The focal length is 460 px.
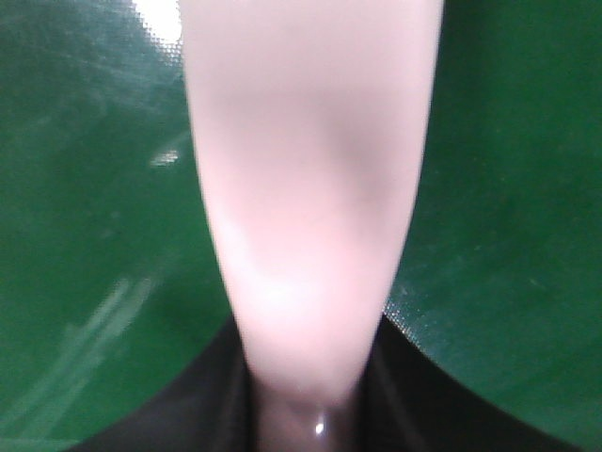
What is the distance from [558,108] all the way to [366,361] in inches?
3.63

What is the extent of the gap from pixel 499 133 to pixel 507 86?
1.3 centimetres

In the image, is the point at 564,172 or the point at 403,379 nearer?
the point at 403,379

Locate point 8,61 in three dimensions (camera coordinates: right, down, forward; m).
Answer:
(-0.081, -0.041, 0.129)

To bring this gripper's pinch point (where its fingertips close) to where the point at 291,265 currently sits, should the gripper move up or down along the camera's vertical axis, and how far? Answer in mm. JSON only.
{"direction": "up", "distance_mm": 20}

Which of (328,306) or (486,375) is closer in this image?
(328,306)

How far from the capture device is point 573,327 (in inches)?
6.25

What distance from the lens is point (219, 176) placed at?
0.276 feet

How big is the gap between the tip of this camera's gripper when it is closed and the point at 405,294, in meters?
0.047

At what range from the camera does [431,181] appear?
0.453 feet

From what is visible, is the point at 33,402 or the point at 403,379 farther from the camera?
the point at 33,402

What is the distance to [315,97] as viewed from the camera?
0.077 meters

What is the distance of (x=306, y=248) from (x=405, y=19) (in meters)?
0.042

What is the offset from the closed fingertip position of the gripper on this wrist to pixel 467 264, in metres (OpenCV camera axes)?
(0.052, -0.013, 0.028)

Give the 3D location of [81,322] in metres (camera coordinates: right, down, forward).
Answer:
(-0.076, 0.039, 0.161)

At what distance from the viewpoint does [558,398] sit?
17.1 centimetres

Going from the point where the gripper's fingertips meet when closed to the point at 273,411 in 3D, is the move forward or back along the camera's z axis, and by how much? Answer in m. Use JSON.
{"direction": "back", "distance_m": 0.025}

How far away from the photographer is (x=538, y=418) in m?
0.175

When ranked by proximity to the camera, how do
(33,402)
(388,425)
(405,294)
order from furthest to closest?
(33,402) → (405,294) → (388,425)

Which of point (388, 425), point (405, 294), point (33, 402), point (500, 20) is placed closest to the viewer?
point (388, 425)

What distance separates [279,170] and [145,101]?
0.070 meters

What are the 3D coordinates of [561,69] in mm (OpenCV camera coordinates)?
(70, -38, 128)

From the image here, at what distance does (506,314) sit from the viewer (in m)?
0.157

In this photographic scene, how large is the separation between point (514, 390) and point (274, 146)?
142mm

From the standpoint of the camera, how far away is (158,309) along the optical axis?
159 millimetres

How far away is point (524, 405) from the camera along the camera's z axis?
0.562ft
